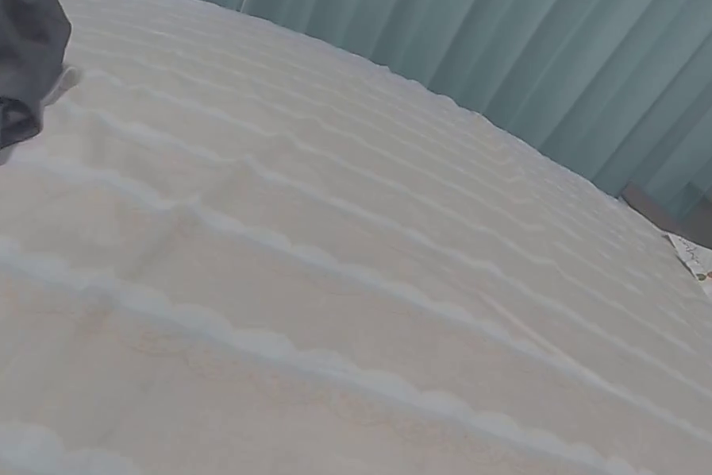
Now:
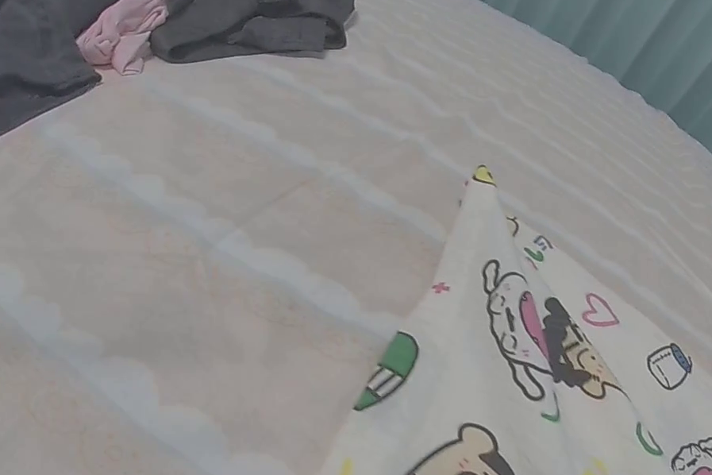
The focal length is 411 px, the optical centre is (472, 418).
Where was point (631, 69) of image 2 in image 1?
[440, 69]
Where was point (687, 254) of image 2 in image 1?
[534, 312]
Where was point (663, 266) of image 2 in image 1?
[506, 354]
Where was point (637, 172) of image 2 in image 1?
[455, 207]
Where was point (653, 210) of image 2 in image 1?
[482, 260]
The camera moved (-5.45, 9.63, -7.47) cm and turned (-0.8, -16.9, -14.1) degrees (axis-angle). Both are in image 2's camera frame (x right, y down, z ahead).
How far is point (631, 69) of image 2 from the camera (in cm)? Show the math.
In image 1: (440, 69)
Lens distortion: too large to triangulate
Depth ≈ 92.8 cm
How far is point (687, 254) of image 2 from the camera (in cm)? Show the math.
In image 1: (534, 312)
Lens distortion: too large to triangulate
Depth ≈ 34.7 cm
